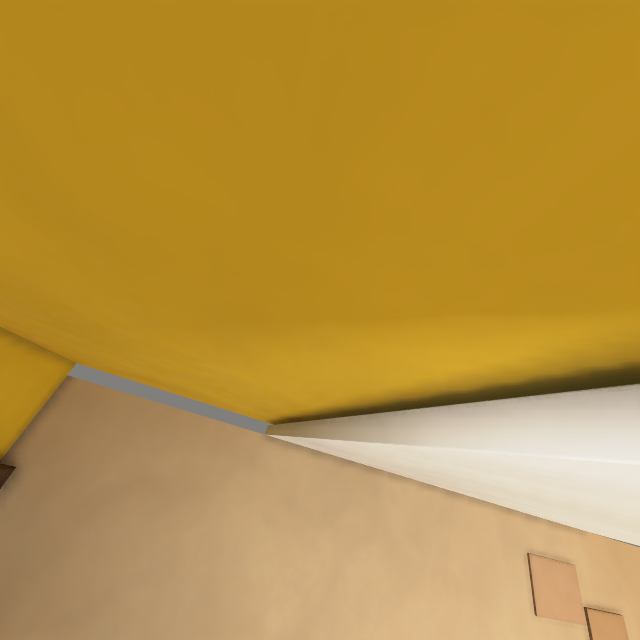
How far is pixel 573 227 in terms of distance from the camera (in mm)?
82

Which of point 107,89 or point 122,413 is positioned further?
point 122,413

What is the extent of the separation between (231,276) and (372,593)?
4.816 ft

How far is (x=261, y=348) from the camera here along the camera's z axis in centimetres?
26.6

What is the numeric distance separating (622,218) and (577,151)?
31 mm

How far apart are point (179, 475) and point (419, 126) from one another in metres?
1.230

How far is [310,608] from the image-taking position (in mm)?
926

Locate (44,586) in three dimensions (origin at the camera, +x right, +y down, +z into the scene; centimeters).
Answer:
(-82.6, 79.9, 73.3)

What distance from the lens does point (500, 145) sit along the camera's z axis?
0.069 m

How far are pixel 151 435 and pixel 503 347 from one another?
3.939 ft

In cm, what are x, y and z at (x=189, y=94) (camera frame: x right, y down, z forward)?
(-4.1, -7.1, 7.7)

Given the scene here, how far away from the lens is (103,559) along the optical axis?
794mm

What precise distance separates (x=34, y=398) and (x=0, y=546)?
42.4 centimetres

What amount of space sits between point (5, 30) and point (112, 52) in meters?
0.036

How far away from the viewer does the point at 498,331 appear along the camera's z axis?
0.139 m

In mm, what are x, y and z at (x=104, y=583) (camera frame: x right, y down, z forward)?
(-684, 836, 775)

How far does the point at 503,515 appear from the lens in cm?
136.6

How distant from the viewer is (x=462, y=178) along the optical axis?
0.078 metres

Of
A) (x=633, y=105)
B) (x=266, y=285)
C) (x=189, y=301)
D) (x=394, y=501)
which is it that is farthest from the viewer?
(x=394, y=501)

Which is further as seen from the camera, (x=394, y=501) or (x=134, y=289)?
(x=394, y=501)

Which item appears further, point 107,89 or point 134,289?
point 134,289

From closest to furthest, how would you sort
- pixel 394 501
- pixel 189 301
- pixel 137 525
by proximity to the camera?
1. pixel 189 301
2. pixel 137 525
3. pixel 394 501

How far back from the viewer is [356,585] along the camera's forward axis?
1004 millimetres
